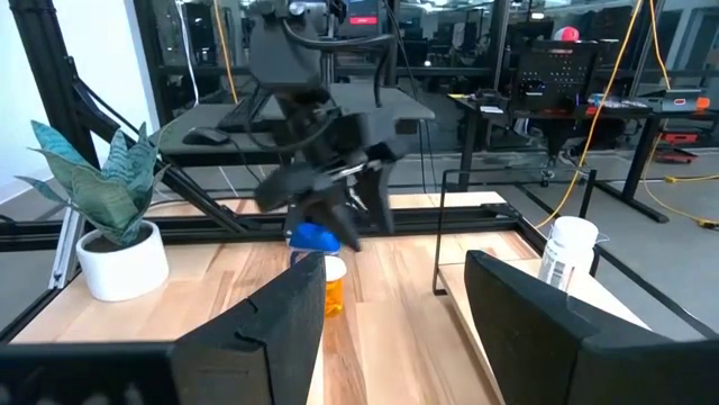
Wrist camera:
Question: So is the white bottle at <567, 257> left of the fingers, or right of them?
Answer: Pretty sure it's right.

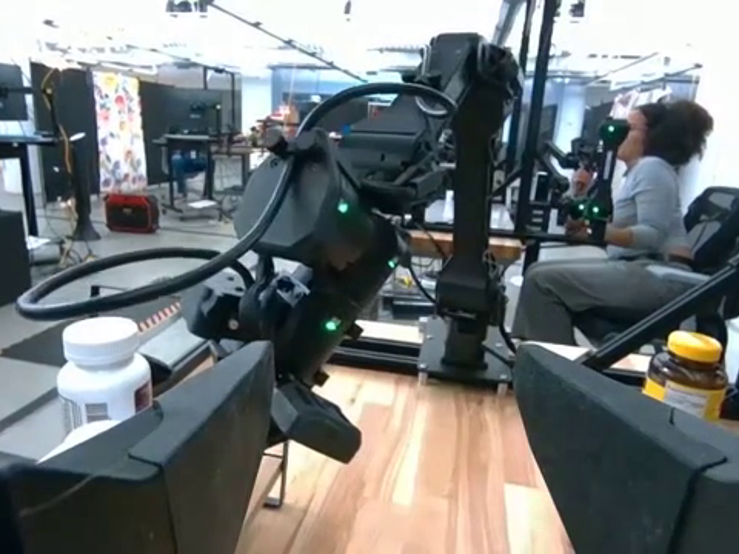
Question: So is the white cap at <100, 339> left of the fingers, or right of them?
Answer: Pretty sure it's left.

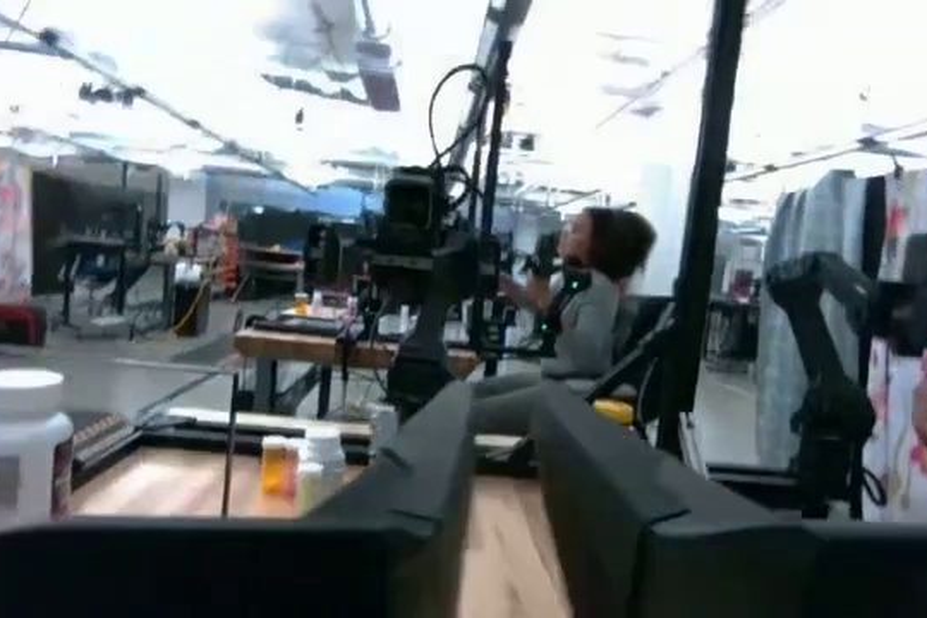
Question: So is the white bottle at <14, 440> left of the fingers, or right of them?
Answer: Pretty sure it's left.

